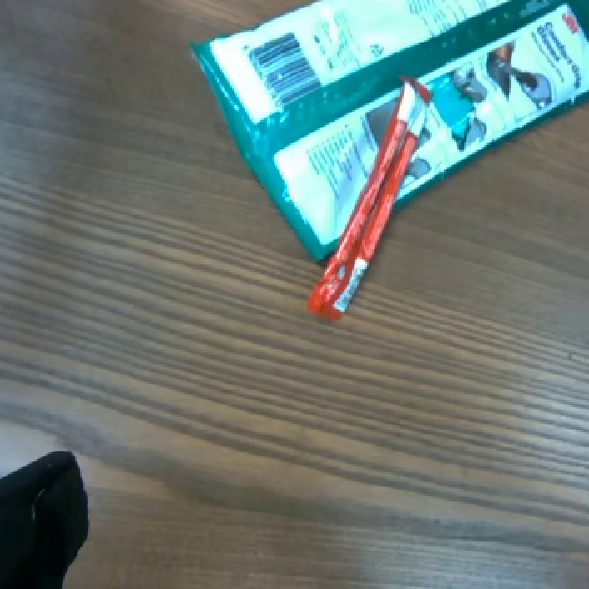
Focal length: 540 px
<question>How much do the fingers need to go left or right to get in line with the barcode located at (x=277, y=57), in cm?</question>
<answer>4.1 cm left.</answer>
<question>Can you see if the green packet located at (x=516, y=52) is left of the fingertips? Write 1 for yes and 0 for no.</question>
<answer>0</answer>
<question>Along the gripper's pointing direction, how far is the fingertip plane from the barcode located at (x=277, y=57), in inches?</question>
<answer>Approx. 10.5 in.</answer>
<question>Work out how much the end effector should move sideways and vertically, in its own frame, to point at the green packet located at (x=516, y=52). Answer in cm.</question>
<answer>11.2 cm right, 5.6 cm up.</answer>
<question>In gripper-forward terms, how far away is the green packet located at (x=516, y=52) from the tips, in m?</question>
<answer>Approx. 0.321 m.</answer>
